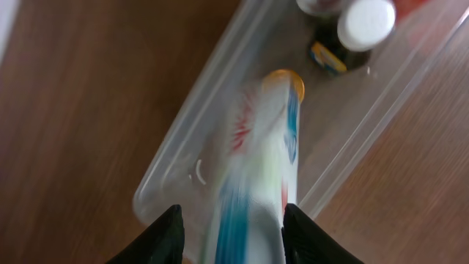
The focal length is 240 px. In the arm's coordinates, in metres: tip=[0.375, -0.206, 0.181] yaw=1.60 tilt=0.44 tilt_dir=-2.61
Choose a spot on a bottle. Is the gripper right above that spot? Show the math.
Bottle: at (346, 39)
Where the gripper would land: (270, 149)
Error right in the image ≈ 0.056 m
Error up in the image ≈ 0.090 m
Image right, in the arm's axes = (cos(yaw), sin(yaw)) = (cos(1.60), sin(1.60)) = (-0.029, 1.000)
Image up, in the arm's axes = (-sin(yaw), cos(yaw)) = (-1.000, -0.029)
Move = error right * image right + error up * image up = 0.056 * (-0.029, 1.000) + 0.090 * (-1.000, -0.029) = (-0.092, 0.053) m
New position = tip + move = (0.375, -0.206) + (-0.092, 0.053) = (0.283, -0.153) m
Distance to move = sqrt((-0.092)^2 + 0.053^2) = 0.106 m
Lined up (within 0.02 m)? 0.106 >= 0.02, so no
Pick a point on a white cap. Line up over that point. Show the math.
White cap: at (367, 20)
Where the gripper would land: (270, 149)
Error right in the image ≈ 0.067 m
Error up in the image ≈ 0.099 m
Image right, in the arm's axes = (cos(yaw), sin(yaw)) = (cos(1.60), sin(1.60)) = (-0.029, 1.000)
Image up, in the arm's axes = (-sin(yaw), cos(yaw)) = (-1.000, -0.029)
Move = error right * image right + error up * image up = 0.067 * (-0.029, 1.000) + 0.099 * (-1.000, -0.029) = (-0.101, 0.064) m
New position = tip + move = (0.375, -0.206) + (-0.101, 0.064) = (0.274, -0.142) m
Distance to move = sqrt((-0.101)^2 + 0.064^2) = 0.120 m
Lined up before the move (within 0.02 m)? 0.120 >= 0.02, so no
